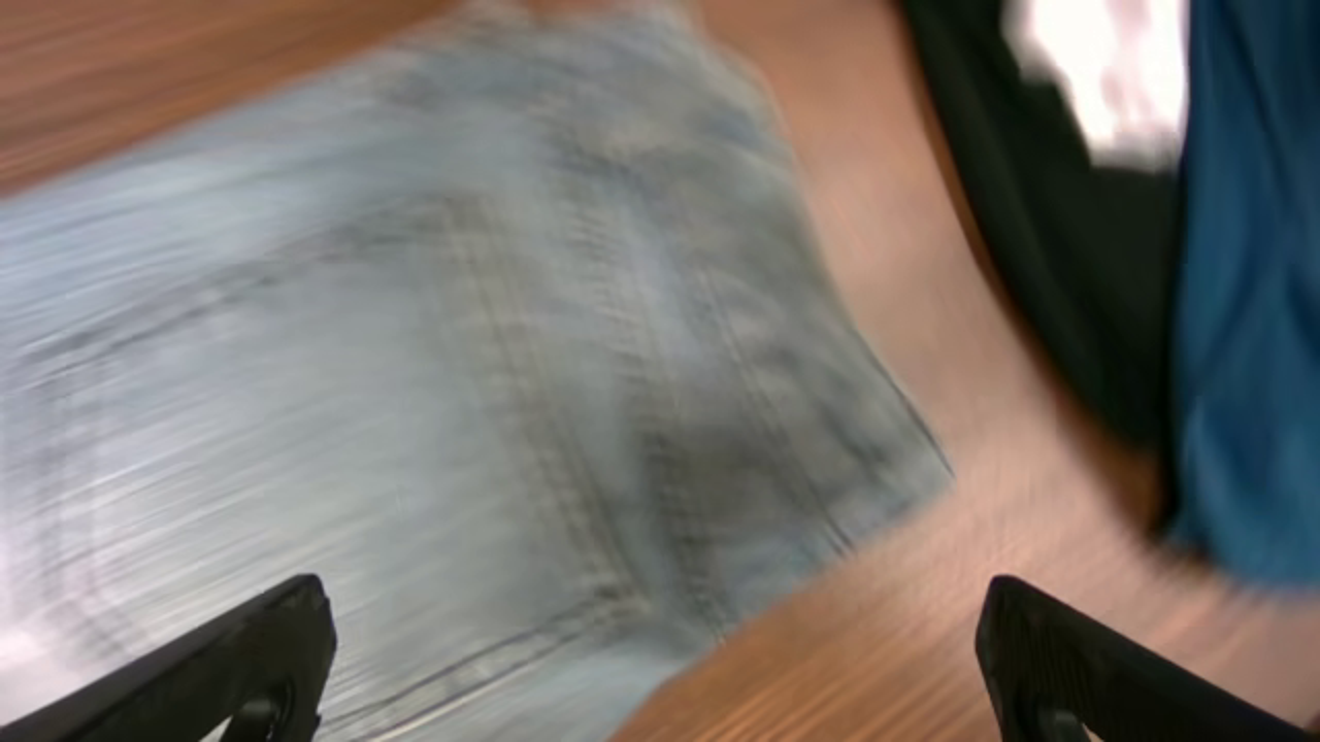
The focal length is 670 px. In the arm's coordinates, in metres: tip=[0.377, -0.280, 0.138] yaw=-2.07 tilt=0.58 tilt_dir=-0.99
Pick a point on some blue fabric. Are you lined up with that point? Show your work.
Blue fabric: pixel (1248, 301)
Where the gripper would land: (530, 485)
Error right in the image ≈ 0.304 m
Error up in the image ≈ 0.077 m
Image right, in the arm's axes = (cos(yaw), sin(yaw)) = (cos(-2.07), sin(-2.07)) = (-0.479, -0.878)
Image up, in the arm's axes = (-sin(yaw), cos(yaw)) = (0.878, -0.479)
Move = error right × image right + error up × image up = 0.304 × (-0.479, -0.878) + 0.077 × (0.878, -0.479) = (-0.078, -0.304) m
Target = tip + move = (0.377, -0.280) + (-0.078, -0.304) = (0.299, -0.584) m
Distance to move = √((-0.078)² + (-0.304)²) = 0.314 m
Lined up (within 0.02 m)? 0.314 ≥ 0.02, so no
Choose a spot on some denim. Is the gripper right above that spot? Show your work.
Denim: pixel (438, 353)
Where the gripper would land: (530, 485)
Error right in the image ≈ -0.032 m
Error up in the image ≈ 0.046 m
Image right, in the arm's axes = (cos(yaw), sin(yaw)) = (cos(-2.07), sin(-2.07)) = (-0.479, -0.878)
Image up, in the arm's axes = (-sin(yaw), cos(yaw)) = (0.878, -0.479)
Move = error right × image right + error up × image up = -0.032 × (-0.479, -0.878) + 0.046 × (0.878, -0.479) = (0.056, 0.006) m
Target = tip + move = (0.377, -0.280) + (0.056, 0.006) = (0.433, -0.274) m
Distance to move = √(0.056² + 0.006²) = 0.056 m
Lined up (within 0.02 m)? 0.056 ≥ 0.02, so no
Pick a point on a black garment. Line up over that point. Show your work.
Black garment: pixel (1075, 217)
Where the gripper would land: (530, 485)
Error right in the image ≈ 0.232 m
Error up in the image ≈ 0.114 m
Image right, in the arm's axes = (cos(yaw), sin(yaw)) = (cos(-2.07), sin(-2.07)) = (-0.479, -0.878)
Image up, in the arm's axes = (-sin(yaw), cos(yaw)) = (0.878, -0.479)
Move = error right × image right + error up × image up = 0.232 × (-0.479, -0.878) + 0.114 × (0.878, -0.479) = (-0.011, -0.258) m
Target = tip + move = (0.377, -0.280) + (-0.011, -0.258) = (0.366, -0.538) m
Distance to move = √((-0.011)² + (-0.258)²) = 0.258 m
Already lined up (within 0.02 m)? 0.258 ≥ 0.02, so no
